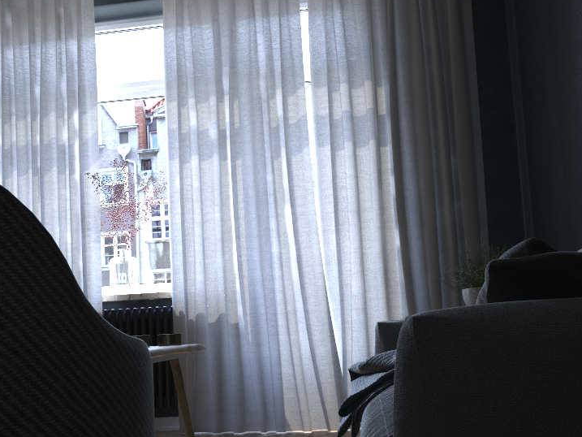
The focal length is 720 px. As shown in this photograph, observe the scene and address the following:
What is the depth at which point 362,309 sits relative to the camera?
4.08 m

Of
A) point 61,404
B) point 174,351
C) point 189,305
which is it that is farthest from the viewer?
point 189,305

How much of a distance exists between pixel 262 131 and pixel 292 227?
0.59 meters

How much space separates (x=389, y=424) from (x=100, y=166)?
368 cm

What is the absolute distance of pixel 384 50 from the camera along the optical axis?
4288 millimetres

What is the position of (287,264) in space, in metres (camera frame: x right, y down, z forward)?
(-0.02, 0.26, 4.09)

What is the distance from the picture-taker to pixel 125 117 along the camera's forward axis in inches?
189

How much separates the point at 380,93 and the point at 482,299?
3243 millimetres

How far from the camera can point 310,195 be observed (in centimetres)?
419

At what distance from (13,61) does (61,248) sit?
1261 millimetres

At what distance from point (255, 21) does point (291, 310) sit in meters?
1.74

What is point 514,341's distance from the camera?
2.74ft

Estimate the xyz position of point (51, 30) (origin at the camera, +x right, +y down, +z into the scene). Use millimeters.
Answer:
(-1506, -1180, 4535)

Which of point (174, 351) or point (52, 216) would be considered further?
point (52, 216)

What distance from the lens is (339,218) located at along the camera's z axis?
13.5 feet

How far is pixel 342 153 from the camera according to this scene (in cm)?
418

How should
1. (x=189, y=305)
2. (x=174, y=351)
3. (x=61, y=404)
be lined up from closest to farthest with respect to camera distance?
(x=61, y=404) → (x=174, y=351) → (x=189, y=305)

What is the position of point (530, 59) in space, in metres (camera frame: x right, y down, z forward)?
(1.26, -0.83, 3.91)

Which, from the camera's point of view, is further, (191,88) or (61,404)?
(191,88)

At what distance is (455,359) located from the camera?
0.83m

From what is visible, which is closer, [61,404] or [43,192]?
[61,404]

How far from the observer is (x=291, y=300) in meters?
4.05

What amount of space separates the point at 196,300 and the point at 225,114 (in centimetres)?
111
